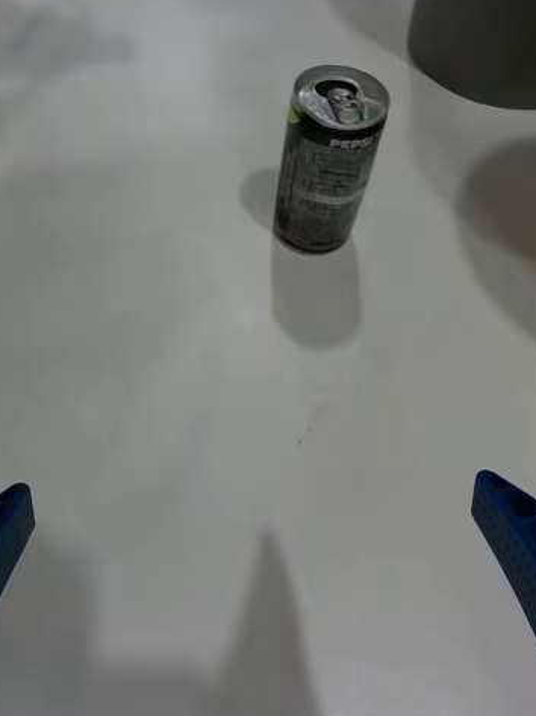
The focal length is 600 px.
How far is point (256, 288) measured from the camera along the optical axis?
0.359 metres

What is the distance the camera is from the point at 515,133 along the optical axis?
0.464m

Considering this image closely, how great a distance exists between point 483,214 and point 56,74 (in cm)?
33.5

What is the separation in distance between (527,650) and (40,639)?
21.5cm

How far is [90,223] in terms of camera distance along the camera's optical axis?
1.209 ft

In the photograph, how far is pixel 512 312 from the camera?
374mm

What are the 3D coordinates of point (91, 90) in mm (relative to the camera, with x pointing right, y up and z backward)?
(-134, 203, -435)

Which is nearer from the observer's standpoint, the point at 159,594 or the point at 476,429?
the point at 159,594

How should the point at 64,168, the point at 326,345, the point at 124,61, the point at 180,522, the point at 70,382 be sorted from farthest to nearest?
the point at 124,61 → the point at 64,168 → the point at 326,345 → the point at 70,382 → the point at 180,522

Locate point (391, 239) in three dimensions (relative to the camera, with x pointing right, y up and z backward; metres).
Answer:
(0.081, 0.079, -0.393)

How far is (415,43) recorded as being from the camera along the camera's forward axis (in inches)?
19.42

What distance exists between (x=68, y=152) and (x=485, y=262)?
0.956ft

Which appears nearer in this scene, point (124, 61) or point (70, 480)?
point (70, 480)

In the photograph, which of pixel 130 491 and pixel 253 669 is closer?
pixel 253 669

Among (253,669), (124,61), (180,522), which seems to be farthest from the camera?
(124,61)

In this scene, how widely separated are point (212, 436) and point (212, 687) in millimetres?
112

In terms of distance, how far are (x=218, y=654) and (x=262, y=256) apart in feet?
0.730

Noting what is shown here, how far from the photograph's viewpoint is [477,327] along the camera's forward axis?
36.5 cm

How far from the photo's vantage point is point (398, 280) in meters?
0.377

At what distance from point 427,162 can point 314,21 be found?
0.631ft

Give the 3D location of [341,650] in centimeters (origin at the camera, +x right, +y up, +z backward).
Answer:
(3.2, -12.7, -26.5)

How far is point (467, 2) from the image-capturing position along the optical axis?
42.5 centimetres

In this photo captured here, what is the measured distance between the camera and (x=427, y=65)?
487 millimetres
